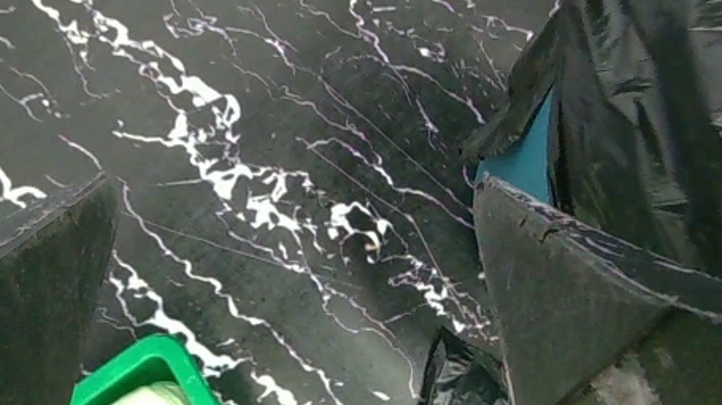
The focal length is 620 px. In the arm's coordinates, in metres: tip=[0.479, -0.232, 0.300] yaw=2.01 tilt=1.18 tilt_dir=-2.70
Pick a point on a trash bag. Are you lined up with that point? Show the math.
Trash bag: at (665, 62)
Going straight down, the gripper lands at: (298, 271)
Error right in the image ~ 0.090 m
Error up in the image ~ 0.031 m
Image right, in the arm's axes = (cos(yaw), sin(yaw)) = (cos(2.01), sin(2.01)) = (-0.425, 0.905)
Image up, in the arm's axes = (-sin(yaw), cos(yaw)) = (-0.905, -0.425)
Move = error right * image right + error up * image up = 0.090 * (-0.425, 0.905) + 0.031 * (-0.905, -0.425) = (-0.066, 0.068) m
New position = tip + move = (0.479, -0.232) + (-0.066, 0.068) = (0.413, -0.164) m
Distance to move = sqrt((-0.066)**2 + 0.068**2) = 0.095 m
Lined up (within 0.02 m)? 0.095 >= 0.02, so no
